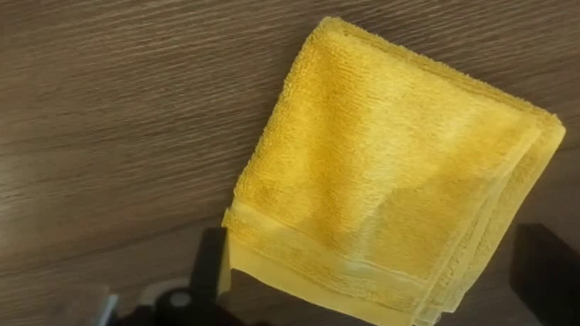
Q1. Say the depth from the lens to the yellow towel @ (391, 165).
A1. About 0.339 m.

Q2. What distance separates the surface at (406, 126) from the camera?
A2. About 0.330 m.

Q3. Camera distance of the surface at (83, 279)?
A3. About 0.371 m.

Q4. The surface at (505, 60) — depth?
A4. About 0.334 m.

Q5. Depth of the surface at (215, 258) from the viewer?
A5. About 0.137 m.

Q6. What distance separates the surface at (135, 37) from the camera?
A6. About 0.325 m.

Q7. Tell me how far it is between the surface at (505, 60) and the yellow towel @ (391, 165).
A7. About 0.097 m.

